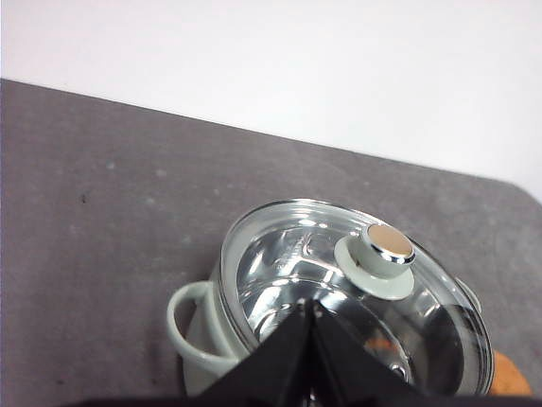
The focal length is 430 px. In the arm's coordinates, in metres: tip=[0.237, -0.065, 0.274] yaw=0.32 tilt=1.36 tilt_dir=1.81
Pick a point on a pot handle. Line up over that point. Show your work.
Pot handle: pixel (218, 364)
Going straight down, the gripper lands: below the picture
Error right in the picture ≈ -0.010 m
Error up in the picture ≈ 0.085 m
Picture right, in the arm's axes = (cos(yaw), sin(yaw)) = (cos(0.32), sin(0.32)) = (0.949, 0.315)
Picture up, in the arm's axes = (-sin(yaw), cos(yaw)) = (-0.315, 0.949)
Move = error right × picture right + error up × picture up = -0.010 × (0.949, 0.315) + 0.085 × (-0.315, 0.949) = (-0.036, 0.078) m
Target = tip + move = (0.237, -0.065) + (-0.036, 0.078) = (0.201, 0.013) m
Length of the move = √((-0.036)² + 0.078²) = 0.086 m
Already lined up (within 0.02 m)? 0.086 ≥ 0.02, so no
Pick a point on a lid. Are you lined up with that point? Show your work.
Lid: pixel (301, 248)
Going straight down, the gripper lands: below the picture
Error right in the picture ≈ 0.047 m
Error up in the picture ≈ 0.250 m
Picture right, in the arm's axes = (cos(yaw), sin(yaw)) = (cos(0.32), sin(0.32)) = (0.949, 0.315)
Picture up, in the arm's axes = (-sin(yaw), cos(yaw)) = (-0.315, 0.949)
Move = error right × picture right + error up × picture up = 0.047 × (0.949, 0.315) + 0.250 × (-0.315, 0.949) = (-0.034, 0.252) m
Target = tip + move = (0.237, -0.065) + (-0.034, 0.252) = (0.203, 0.187) m
Length of the move = √((-0.034)² + 0.252²) = 0.254 m
Lined up (within 0.02 m)? 0.254 ≥ 0.02, so no
